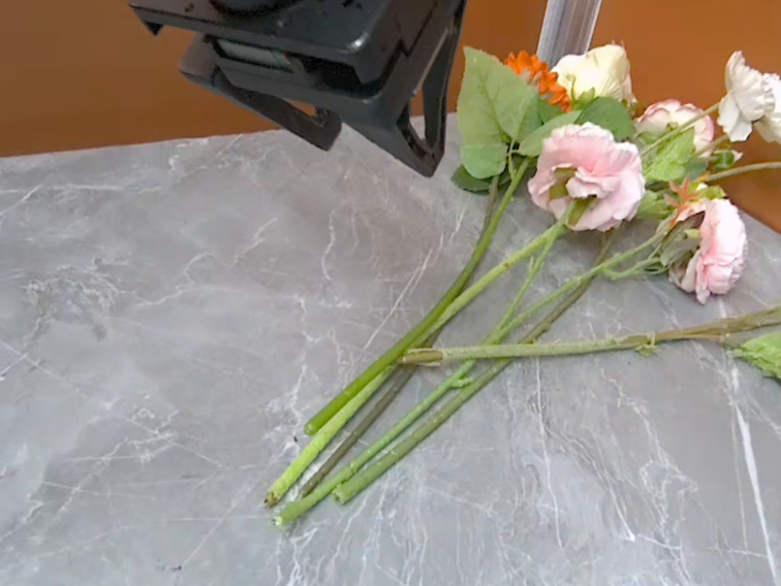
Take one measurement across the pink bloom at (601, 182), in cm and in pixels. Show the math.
Real span ≈ 7.5 cm
Endpoints: (538, 159), (642, 198)
Apparent span = √((642 - 538)² + (198 - 159)²) = 111 px
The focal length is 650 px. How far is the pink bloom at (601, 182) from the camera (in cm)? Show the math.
Depth = focal length · real span / apparent span = 650 · 7.5 / 111 = 43.9 cm
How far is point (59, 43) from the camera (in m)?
0.502
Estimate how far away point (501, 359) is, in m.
0.381
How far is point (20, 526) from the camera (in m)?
0.259
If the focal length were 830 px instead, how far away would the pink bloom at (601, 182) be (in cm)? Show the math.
Depth = focal length · real span / apparent span = 830 · 7.5 / 111 = 56.1 cm
